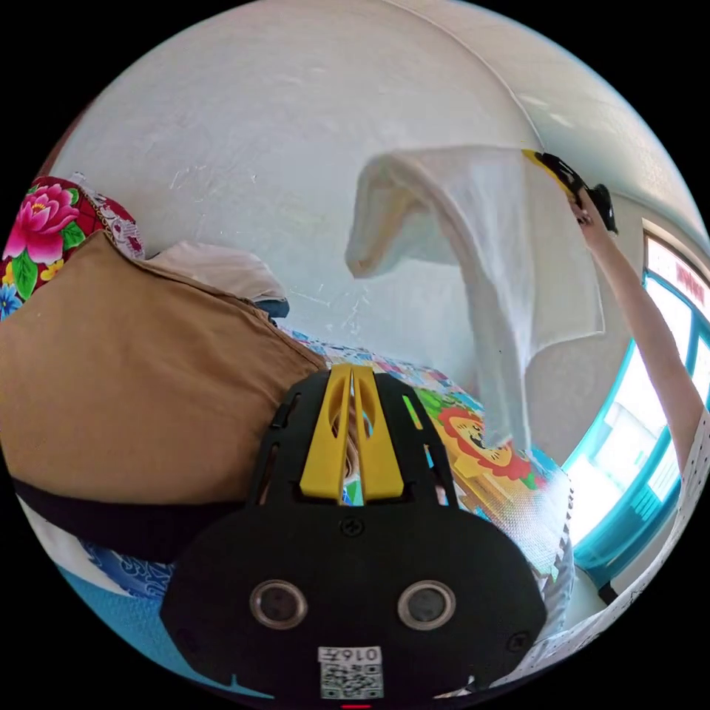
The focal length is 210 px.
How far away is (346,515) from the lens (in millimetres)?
49

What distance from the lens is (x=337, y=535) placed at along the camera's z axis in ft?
0.143

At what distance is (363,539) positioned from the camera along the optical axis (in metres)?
0.043

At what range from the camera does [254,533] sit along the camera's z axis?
1.63 inches

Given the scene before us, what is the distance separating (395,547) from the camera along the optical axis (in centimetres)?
4.0

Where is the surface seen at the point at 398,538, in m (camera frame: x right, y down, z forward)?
(0.011, 0.046, 0.042)

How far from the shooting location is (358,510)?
50mm

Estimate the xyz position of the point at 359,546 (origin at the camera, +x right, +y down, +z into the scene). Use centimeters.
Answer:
(0.1, 4.7, 4.1)

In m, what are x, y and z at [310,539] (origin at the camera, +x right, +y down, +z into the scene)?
(-0.012, 0.047, 0.042)

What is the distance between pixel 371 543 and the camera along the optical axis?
41 millimetres

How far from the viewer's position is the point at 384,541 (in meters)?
0.042

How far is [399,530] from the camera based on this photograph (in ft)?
0.145
